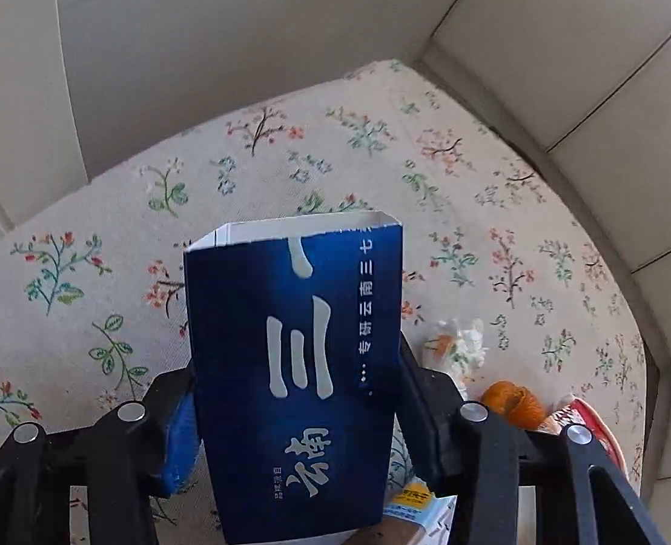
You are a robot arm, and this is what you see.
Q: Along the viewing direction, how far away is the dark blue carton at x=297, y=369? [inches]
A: The z-distance from the camera to the dark blue carton at x=297, y=369 is 3.7 inches.
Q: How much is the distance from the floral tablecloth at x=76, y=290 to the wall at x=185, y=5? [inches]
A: The floral tablecloth at x=76, y=290 and the wall at x=185, y=5 are 10.8 inches apart.
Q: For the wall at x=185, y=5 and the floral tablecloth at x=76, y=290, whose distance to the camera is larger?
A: When the wall at x=185, y=5 and the floral tablecloth at x=76, y=290 are compared by camera distance, the farther is the wall.
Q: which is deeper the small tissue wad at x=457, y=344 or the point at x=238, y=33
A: Of the small tissue wad at x=457, y=344 and the point at x=238, y=33, the one farther from the camera is the point at x=238, y=33.
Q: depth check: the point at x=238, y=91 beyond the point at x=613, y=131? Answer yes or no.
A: No.
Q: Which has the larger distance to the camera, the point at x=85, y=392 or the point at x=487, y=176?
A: As for the point at x=85, y=392 and the point at x=487, y=176, the farther away is the point at x=487, y=176.
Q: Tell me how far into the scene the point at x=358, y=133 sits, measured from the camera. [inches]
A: Measured from the camera, the point at x=358, y=133 is 10.1 inches away.
